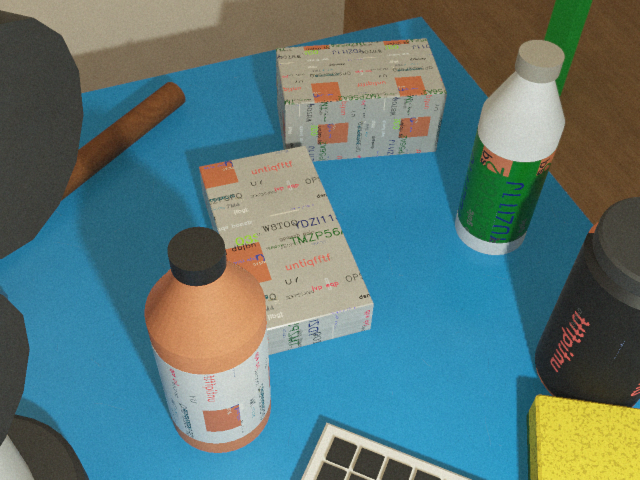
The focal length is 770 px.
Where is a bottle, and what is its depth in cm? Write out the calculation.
Position in the image: (210, 344)
Edges: (151, 343), (267, 336)
Apparent size = √((267 − 151)² + (343 − 336)²) = 116 px
Real size ≈ 6.6 cm
Distance from the camera = focal length × real size ÷ apparent size = 770 × 6.6 ÷ 116 = 43.8 cm
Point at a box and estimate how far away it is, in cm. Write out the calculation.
Position in the image: (360, 99)
Edges: (358, 43), (365, 156)
Apparent size = √((365 − 358)² + (156 − 43)²) = 113 px
Real size ≈ 10.1 cm
Distance from the camera = focal length × real size ÷ apparent size = 770 × 10.1 ÷ 113 = 68.8 cm
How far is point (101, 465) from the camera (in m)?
0.507
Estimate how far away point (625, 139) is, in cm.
200.3
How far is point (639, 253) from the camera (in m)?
0.438
